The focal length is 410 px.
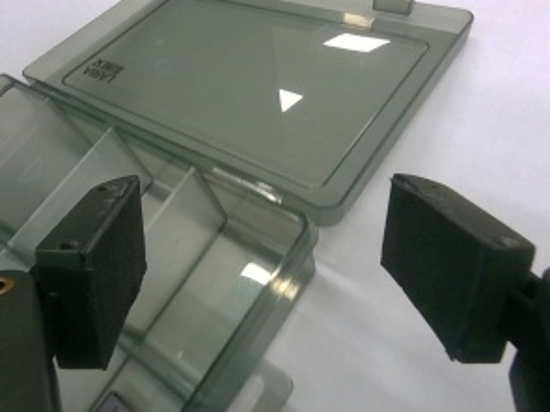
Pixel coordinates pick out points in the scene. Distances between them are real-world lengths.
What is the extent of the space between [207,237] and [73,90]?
0.156 meters

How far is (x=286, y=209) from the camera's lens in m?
0.132

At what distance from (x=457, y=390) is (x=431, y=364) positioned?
10 millimetres

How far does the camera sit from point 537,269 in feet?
0.491

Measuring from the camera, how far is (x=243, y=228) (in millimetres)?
178

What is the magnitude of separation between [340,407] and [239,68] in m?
0.178

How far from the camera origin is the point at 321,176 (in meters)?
0.183

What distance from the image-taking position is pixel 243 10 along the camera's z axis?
0.256m

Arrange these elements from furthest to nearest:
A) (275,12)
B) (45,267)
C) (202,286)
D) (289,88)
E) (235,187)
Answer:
1. (275,12)
2. (289,88)
3. (202,286)
4. (235,187)
5. (45,267)

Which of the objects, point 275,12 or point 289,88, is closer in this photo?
point 289,88

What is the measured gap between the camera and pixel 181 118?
22.0 cm

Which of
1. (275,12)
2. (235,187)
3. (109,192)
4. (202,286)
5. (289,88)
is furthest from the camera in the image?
(275,12)

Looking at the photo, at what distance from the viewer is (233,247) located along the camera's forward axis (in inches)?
6.88

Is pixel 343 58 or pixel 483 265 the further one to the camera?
pixel 343 58

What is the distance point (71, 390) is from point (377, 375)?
10.8 centimetres

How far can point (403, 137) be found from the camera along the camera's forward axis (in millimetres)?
188

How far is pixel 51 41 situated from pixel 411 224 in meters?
0.308

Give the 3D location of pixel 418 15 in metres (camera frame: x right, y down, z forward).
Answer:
(0.075, -0.100, 0.222)

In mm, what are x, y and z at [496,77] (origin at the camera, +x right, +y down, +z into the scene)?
(99, -58, 193)

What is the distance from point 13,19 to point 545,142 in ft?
1.244

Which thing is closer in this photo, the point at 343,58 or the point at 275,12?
the point at 343,58

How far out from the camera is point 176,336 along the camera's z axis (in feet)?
0.524

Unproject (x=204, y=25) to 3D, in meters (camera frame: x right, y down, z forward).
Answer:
(-0.046, -0.116, 0.258)
